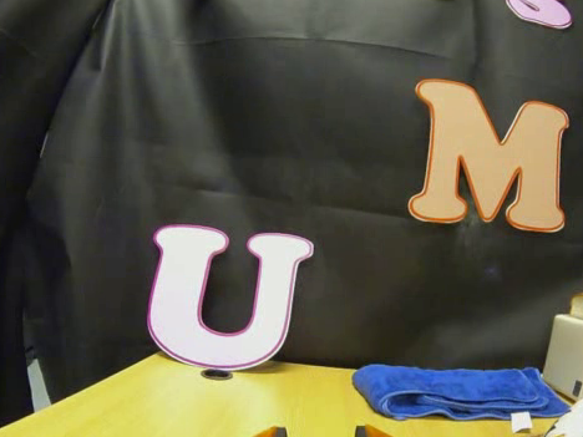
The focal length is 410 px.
Question: which one closer to camera, the towel located at (456, 391) or the surface at (26, 367)?
Answer: the towel located at (456, 391)

Question: which one closer to camera, the surface at (143, 347) or the surface at (569, 375)?
Answer: the surface at (569, 375)

Question: which one closer to camera, the surface at (77, 364) or the surface at (80, 417)?
Answer: the surface at (80, 417)

Question: Report the depth value at the surface at (109, 220).
Answer: approximately 64.8 centimeters

